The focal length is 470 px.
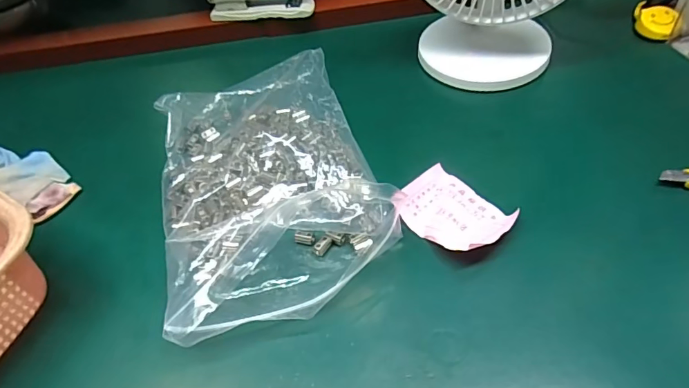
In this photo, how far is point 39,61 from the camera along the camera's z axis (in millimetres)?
589

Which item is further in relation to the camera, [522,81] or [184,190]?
[522,81]

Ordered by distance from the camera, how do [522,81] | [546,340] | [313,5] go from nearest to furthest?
[546,340] → [522,81] → [313,5]

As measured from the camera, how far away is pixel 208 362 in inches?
12.43

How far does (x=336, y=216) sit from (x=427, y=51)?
24.5 centimetres

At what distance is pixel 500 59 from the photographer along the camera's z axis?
1.596 feet

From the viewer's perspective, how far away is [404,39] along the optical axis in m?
0.526

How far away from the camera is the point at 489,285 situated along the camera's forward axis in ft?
1.091

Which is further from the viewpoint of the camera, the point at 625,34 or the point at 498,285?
the point at 625,34

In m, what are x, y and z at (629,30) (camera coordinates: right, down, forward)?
(0.317, -0.182, 0.517)

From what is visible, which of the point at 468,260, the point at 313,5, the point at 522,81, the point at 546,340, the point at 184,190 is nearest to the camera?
the point at 546,340

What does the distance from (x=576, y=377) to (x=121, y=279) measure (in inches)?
12.95

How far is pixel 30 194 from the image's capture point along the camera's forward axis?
1.388ft

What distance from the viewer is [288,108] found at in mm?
476

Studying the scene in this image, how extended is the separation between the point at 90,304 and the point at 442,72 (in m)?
0.396

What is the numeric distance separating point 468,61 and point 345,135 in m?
0.170

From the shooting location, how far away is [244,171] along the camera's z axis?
1.331 ft

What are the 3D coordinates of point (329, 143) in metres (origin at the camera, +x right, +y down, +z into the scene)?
(-0.014, -0.047, 0.433)

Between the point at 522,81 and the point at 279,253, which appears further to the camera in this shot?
the point at 522,81

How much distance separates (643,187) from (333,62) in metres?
0.329

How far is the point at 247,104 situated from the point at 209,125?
44mm

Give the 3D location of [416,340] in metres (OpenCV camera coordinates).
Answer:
(0.048, 0.097, 0.310)

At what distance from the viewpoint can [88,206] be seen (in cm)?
42.3
